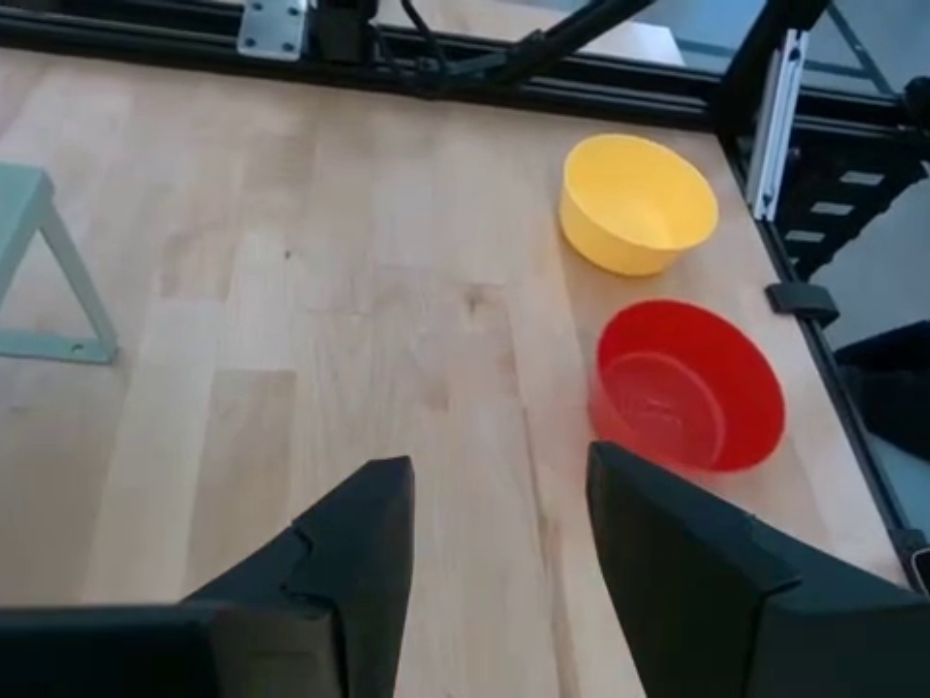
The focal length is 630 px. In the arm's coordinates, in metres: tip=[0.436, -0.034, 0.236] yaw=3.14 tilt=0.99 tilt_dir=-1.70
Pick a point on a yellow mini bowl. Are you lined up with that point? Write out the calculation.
Yellow mini bowl: pixel (640, 214)
Going straight down, the gripper lands at: (368, 684)
Gap right in the image ≈ 0.194 m
Gap up in the image ≈ 0.341 m
Image right, in the arm's axes = (cos(yaw), sin(yaw)) = (cos(3.14), sin(3.14)) = (-1.000, 0.002)
Image up, in the arm's axes = (-sin(yaw), cos(yaw)) = (-0.002, -1.000)
Move = gap right * image right + gap up * image up = 0.194 * (-1.000, 0.002) + 0.341 * (-0.002, -1.000) = (-0.195, -0.341) m
Goal = tip + move = (0.436, -0.034) + (-0.195, -0.341) = (0.241, -0.375) m
Length of the move = sqrt((-0.195)^2 + (-0.341)^2) = 0.393 m
Lined up (within 0.02 m)? 0.393 >= 0.02, so no
